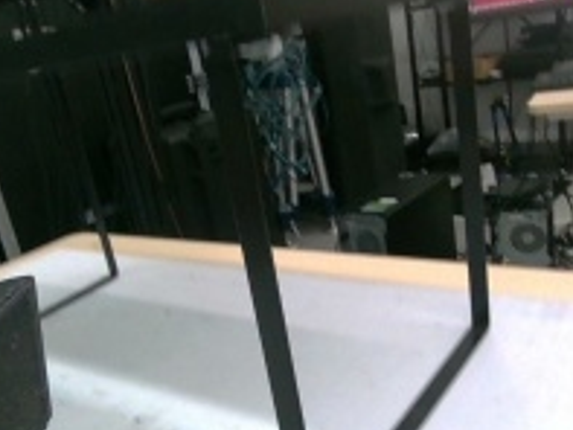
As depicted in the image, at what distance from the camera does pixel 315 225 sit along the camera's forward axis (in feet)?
8.501

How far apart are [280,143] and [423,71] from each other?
1.252 metres

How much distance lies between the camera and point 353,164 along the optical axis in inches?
103.12

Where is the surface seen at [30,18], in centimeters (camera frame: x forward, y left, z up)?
(198.2, 78.4, 59.9)

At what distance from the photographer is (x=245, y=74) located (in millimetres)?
2566

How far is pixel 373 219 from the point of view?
1.687 metres

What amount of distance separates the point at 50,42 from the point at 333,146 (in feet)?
7.979

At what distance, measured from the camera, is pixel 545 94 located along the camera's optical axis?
1.317 metres

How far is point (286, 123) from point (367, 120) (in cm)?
34.9

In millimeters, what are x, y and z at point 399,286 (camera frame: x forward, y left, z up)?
(479, -86, -55)

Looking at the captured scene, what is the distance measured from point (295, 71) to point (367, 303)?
2146 millimetres

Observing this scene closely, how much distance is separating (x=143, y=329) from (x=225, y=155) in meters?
0.315

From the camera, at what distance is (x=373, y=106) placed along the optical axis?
257.4 centimetres

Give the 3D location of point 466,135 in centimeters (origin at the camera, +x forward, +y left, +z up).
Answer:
(36.5, -10.3, 4.5)

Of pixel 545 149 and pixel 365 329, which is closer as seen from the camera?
pixel 365 329

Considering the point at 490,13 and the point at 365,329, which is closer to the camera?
the point at 365,329

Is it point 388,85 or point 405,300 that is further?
point 388,85

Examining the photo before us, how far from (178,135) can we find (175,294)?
1.594 m

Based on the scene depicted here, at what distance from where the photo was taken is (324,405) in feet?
1.145

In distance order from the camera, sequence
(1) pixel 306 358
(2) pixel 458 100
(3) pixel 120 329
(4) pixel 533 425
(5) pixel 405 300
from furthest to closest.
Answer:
1. (3) pixel 120 329
2. (5) pixel 405 300
3. (1) pixel 306 358
4. (2) pixel 458 100
5. (4) pixel 533 425

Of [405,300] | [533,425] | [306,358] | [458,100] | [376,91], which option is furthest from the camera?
[376,91]

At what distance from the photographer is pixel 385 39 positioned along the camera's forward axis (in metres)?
2.594

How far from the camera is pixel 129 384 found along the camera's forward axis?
40.8 centimetres
